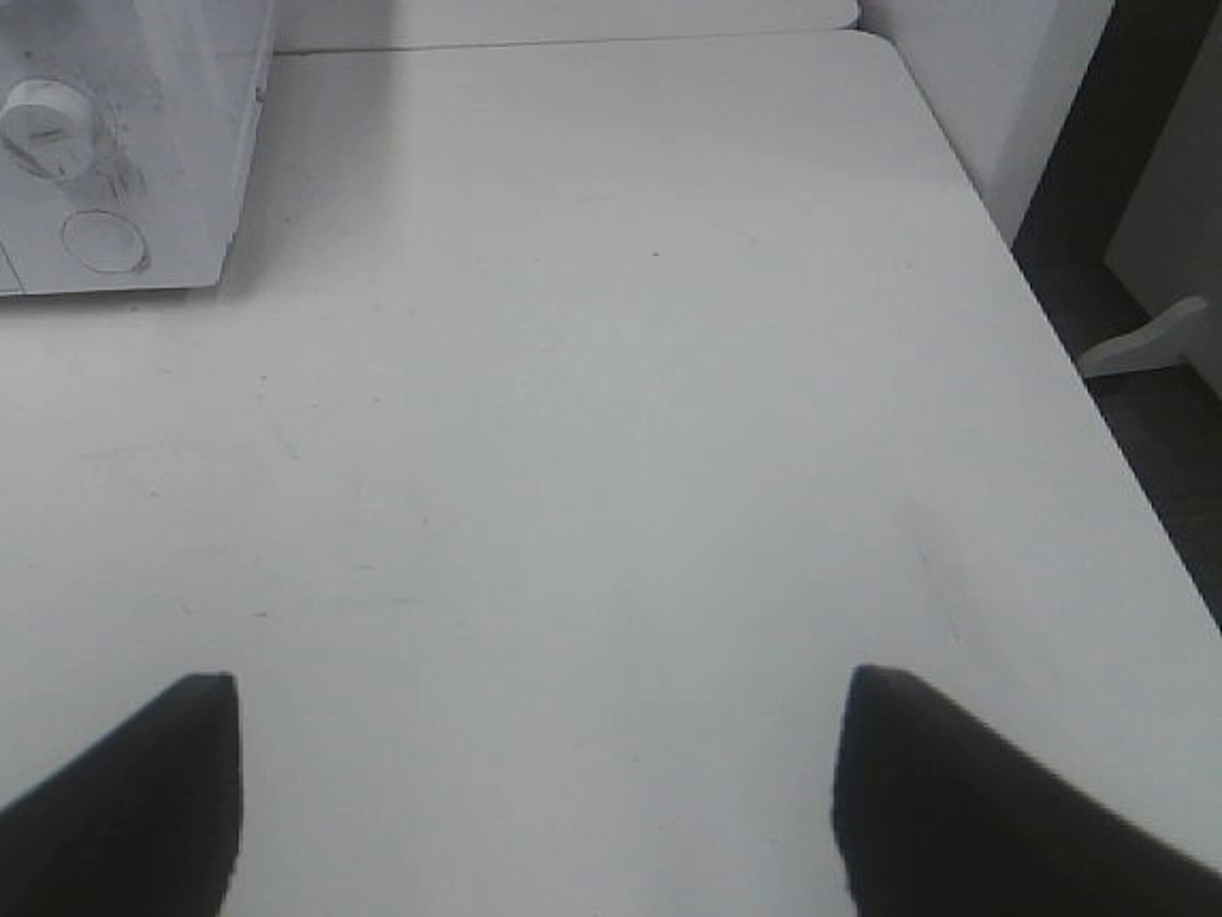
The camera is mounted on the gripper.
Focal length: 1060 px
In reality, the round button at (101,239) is 3.6 centimeters wide.
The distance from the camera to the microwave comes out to 43.3 centimeters.
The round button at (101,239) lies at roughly 49.0 centimeters from the camera.
